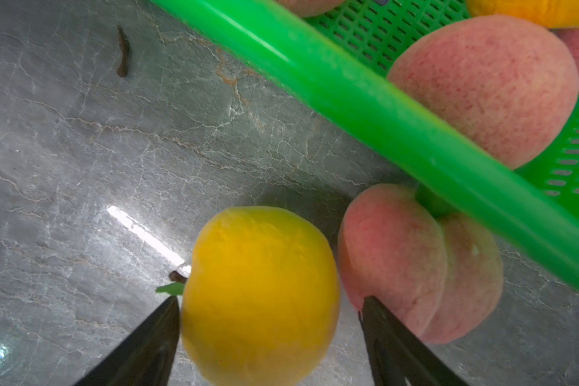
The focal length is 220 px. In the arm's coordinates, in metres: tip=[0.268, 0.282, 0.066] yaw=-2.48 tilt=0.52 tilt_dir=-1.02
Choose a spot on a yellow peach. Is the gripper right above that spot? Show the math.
Yellow peach: at (259, 291)
Spot straight below the gripper: (269, 311)
Gap right in the image ≈ -0.004 m
Gap up in the image ≈ 0.011 m
Image right, in the arm's axes = (cos(yaw), sin(yaw)) = (cos(-2.48), sin(-2.48)) = (-0.789, -0.614)
Image up, in the arm's axes = (-sin(yaw), cos(yaw)) = (0.614, -0.789)
Move = gap right * image right + gap up * image up = -0.004 * (-0.789, -0.614) + 0.011 * (0.614, -0.789) = (0.010, -0.006) m
Goal = tip + move = (0.268, 0.282) + (0.010, -0.006) = (0.278, 0.276) m
Length of the move = sqrt(0.010^2 + (-0.006)^2) = 0.012 m
Lined up (within 0.02 m)? 0.012 < 0.02, so yes
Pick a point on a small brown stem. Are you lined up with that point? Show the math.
Small brown stem: at (125, 53)
Spot straight below the gripper: (269, 311)
Gap right in the image ≈ -0.092 m
Gap up in the image ≈ 0.134 m
Image right, in the arm's axes = (cos(yaw), sin(yaw)) = (cos(-2.48), sin(-2.48)) = (-0.789, -0.614)
Image up, in the arm's axes = (-sin(yaw), cos(yaw)) = (0.614, -0.789)
Move = gap right * image right + gap up * image up = -0.092 * (-0.789, -0.614) + 0.134 * (0.614, -0.789) = (0.155, -0.049) m
Goal = tip + move = (0.268, 0.282) + (0.155, -0.049) = (0.423, 0.233) m
Length of the move = sqrt(0.155^2 + (-0.049)^2) = 0.163 m
Lined up (within 0.02 m)? 0.163 >= 0.02, so no
